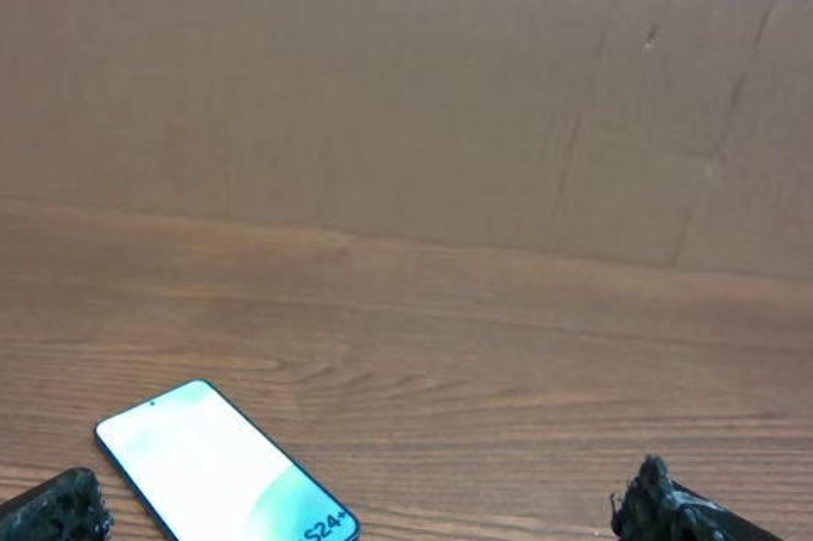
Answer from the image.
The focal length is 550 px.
How far away is the phone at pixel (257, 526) from the hand's fingertips (millimetres)? 199
